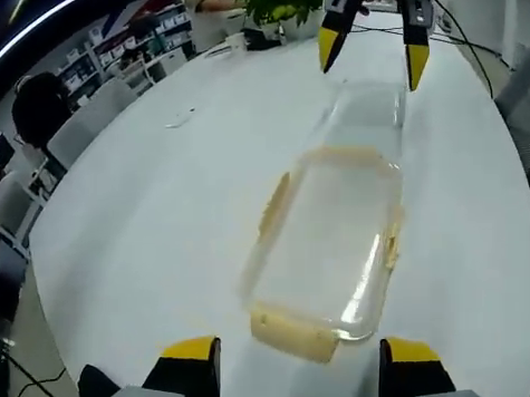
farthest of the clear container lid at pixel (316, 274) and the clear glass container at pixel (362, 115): the clear glass container
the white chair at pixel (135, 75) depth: 1.927 meters
